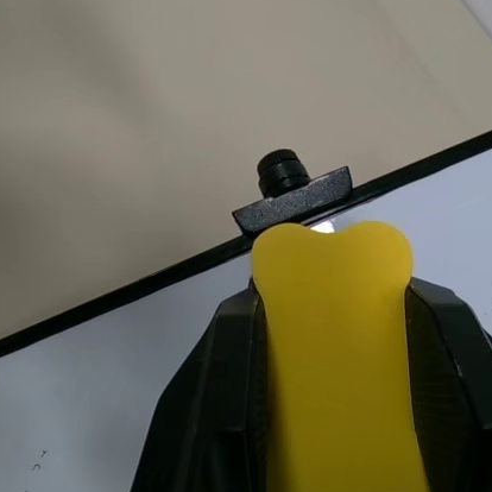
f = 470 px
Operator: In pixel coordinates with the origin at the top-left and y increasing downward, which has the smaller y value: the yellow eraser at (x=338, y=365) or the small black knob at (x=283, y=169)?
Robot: The small black knob.
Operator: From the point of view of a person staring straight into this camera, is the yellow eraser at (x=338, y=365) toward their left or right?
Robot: Left.
